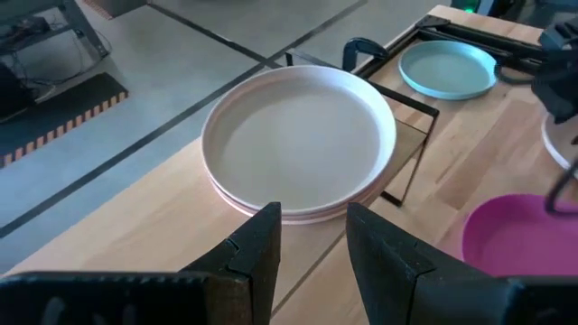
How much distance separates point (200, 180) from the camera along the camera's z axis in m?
0.297

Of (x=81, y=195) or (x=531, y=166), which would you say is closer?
(x=531, y=166)

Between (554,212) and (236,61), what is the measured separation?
7.440 feet

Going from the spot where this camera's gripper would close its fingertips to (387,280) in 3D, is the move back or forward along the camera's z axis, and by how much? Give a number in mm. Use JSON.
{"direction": "back", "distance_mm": 37}

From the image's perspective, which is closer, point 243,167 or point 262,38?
point 243,167

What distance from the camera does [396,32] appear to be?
7.823 feet

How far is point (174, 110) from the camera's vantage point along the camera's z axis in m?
1.999

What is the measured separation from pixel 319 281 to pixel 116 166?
171.6 cm

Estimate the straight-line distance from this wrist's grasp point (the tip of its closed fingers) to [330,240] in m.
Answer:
0.146

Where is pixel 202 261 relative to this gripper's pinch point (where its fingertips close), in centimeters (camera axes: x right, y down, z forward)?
(-2.9, 0.2, -4.6)

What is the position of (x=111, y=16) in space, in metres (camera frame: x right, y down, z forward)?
(-1.918, -1.586, 3.091)

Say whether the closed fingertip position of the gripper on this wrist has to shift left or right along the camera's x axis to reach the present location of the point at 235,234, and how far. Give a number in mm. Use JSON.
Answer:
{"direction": "left", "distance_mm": 25}

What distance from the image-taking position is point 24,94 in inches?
83.61

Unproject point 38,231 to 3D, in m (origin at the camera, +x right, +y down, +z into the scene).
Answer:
(-1.287, 0.340, 1.474)

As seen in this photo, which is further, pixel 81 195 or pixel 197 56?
pixel 197 56

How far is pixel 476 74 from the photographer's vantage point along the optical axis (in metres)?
0.588

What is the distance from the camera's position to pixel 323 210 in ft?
0.814

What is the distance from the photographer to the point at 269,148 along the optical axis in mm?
312

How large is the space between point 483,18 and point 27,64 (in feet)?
10.017

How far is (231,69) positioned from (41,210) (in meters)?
1.491

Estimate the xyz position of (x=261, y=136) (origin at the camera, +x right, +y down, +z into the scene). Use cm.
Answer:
(-3.2, -3.1, 31.9)

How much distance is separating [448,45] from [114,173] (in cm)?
174.6

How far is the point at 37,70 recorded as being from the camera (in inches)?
90.53

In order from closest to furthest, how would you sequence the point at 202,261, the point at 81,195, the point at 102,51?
the point at 202,261, the point at 81,195, the point at 102,51

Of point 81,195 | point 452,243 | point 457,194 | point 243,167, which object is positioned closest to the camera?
point 243,167

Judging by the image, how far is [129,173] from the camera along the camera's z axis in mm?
1666
